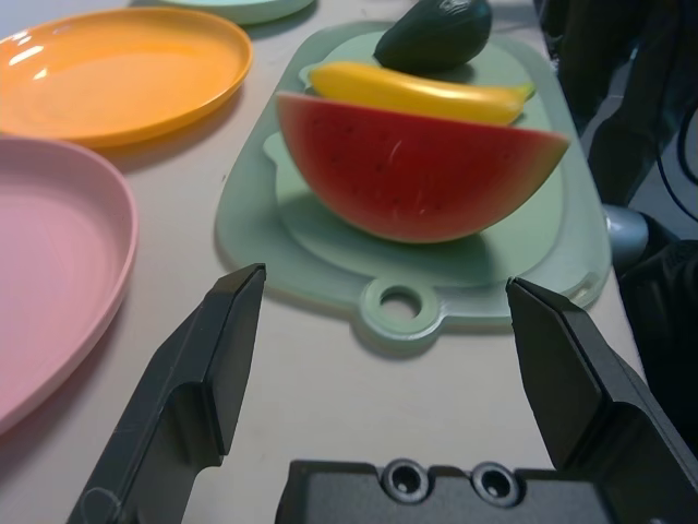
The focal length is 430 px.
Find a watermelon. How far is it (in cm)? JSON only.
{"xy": [412, 179], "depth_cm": 20.2}
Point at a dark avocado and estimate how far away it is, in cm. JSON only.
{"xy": [440, 35], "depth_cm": 32.7}
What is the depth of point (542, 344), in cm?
10.3
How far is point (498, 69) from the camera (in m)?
0.356
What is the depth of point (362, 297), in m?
0.205
